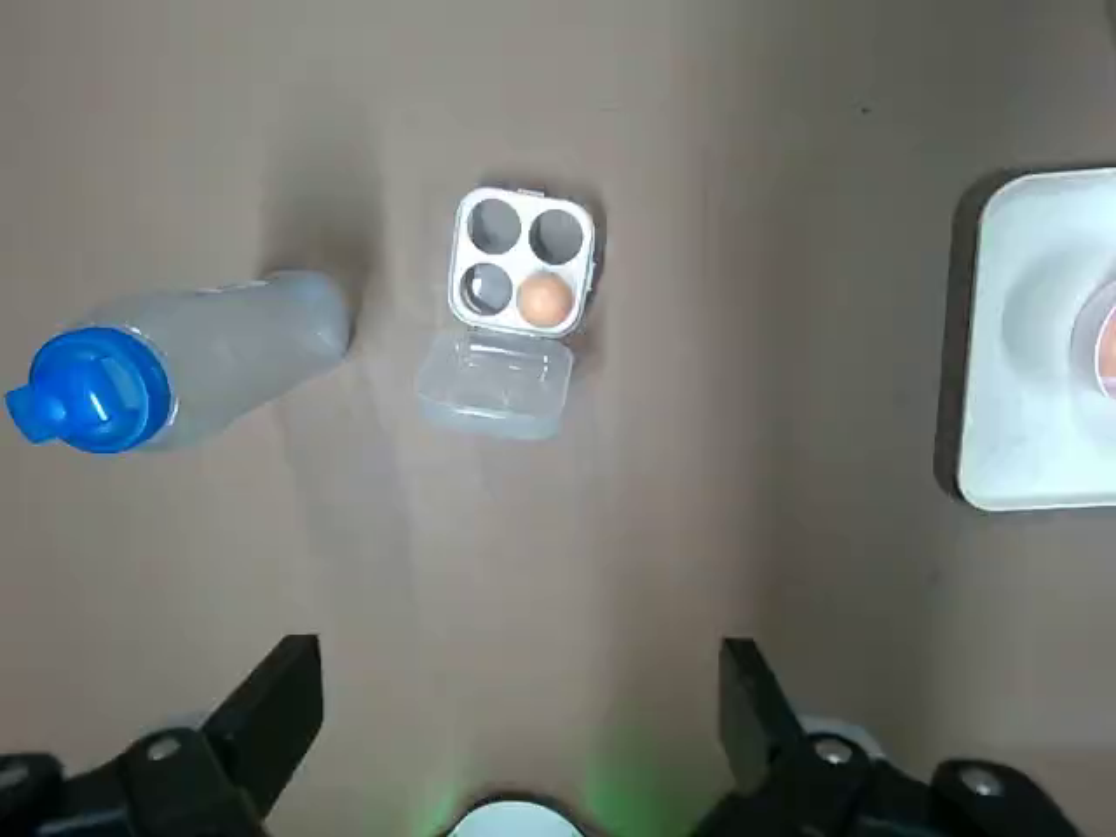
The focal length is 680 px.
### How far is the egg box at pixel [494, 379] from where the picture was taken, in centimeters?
47.6

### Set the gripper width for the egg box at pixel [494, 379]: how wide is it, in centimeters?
9.9

